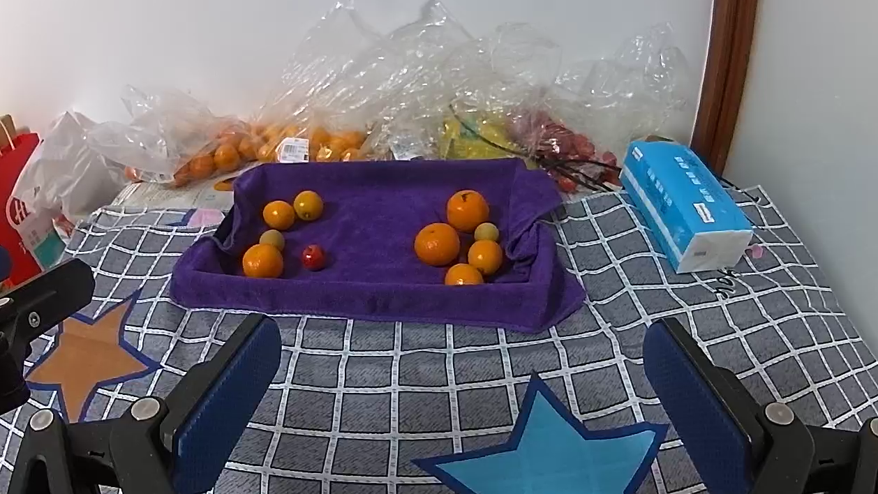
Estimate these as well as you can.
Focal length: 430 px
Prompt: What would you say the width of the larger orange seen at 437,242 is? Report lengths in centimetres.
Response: 4.2cm

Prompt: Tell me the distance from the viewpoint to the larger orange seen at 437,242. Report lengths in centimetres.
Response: 38.9cm

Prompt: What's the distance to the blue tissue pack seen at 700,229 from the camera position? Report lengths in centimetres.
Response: 34.9cm

